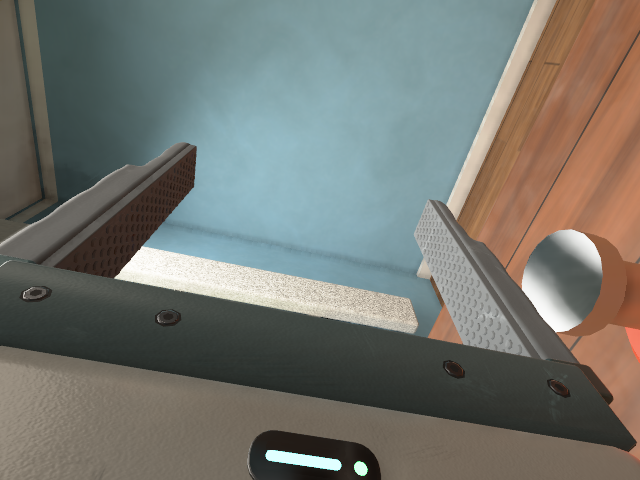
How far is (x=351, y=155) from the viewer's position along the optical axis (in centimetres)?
225.6

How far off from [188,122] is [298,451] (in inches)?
93.17

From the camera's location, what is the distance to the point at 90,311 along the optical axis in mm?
67

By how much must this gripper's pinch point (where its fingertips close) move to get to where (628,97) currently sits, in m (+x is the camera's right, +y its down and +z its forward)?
(0.250, -0.086, 0.085)

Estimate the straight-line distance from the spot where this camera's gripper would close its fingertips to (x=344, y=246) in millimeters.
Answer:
2366

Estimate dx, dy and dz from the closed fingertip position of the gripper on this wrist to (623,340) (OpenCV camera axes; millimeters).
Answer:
(215, 96, 48)

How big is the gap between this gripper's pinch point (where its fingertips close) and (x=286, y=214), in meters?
2.26

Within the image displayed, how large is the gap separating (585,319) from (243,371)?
0.14m

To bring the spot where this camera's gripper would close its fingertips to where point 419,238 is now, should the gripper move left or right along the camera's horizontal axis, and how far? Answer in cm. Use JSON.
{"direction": "right", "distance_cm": 6.0}

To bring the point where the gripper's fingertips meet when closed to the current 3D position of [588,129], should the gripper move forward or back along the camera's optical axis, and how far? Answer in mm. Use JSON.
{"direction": "forward", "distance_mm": 119}

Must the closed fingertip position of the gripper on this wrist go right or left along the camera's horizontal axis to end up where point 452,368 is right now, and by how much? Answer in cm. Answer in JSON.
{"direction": "right", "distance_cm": 3.2}

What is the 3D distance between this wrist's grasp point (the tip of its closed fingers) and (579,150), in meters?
0.28

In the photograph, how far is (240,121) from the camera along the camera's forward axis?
85.17 inches

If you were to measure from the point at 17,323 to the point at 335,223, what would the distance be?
7.960ft

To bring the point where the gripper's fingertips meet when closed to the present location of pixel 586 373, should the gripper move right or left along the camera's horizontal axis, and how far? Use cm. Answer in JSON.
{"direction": "right", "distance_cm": 7.8}

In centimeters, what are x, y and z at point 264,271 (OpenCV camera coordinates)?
(-30.3, 17.2, 200.4)

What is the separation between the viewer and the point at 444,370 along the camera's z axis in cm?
7.6

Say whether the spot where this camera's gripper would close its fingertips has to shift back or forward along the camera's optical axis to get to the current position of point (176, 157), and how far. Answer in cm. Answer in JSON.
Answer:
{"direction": "back", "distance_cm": 3.4}

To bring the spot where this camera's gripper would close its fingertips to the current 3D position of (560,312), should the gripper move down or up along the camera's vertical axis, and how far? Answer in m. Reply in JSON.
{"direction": "down", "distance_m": 0.056}

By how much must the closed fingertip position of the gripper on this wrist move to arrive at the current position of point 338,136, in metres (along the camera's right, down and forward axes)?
(0.116, -0.594, 1.994)
